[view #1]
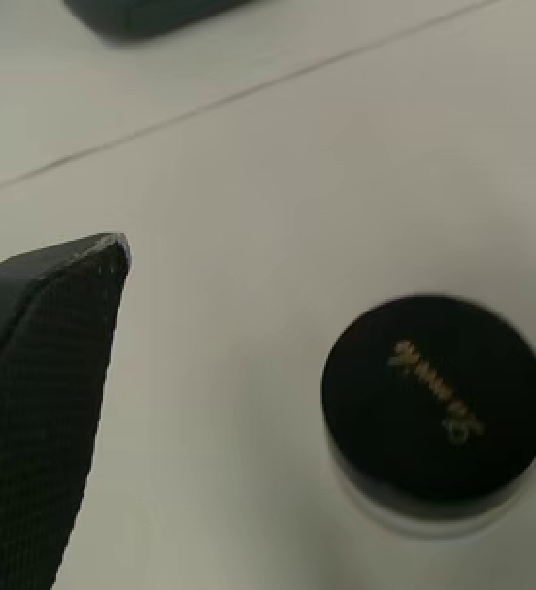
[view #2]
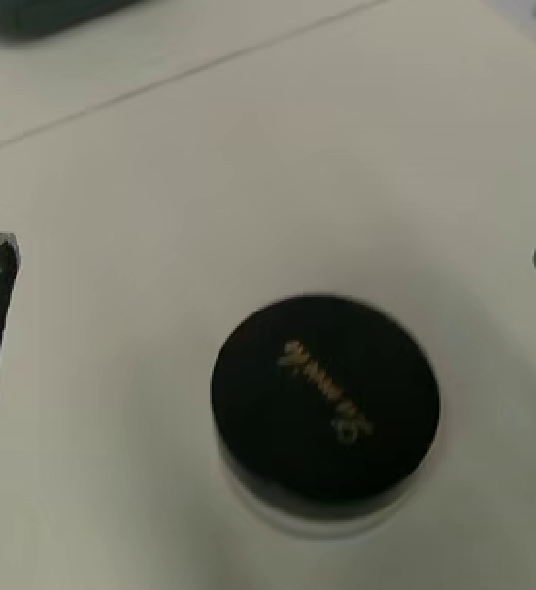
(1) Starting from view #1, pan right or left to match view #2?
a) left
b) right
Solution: b) right
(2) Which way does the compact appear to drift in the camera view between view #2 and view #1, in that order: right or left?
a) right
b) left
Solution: a) right
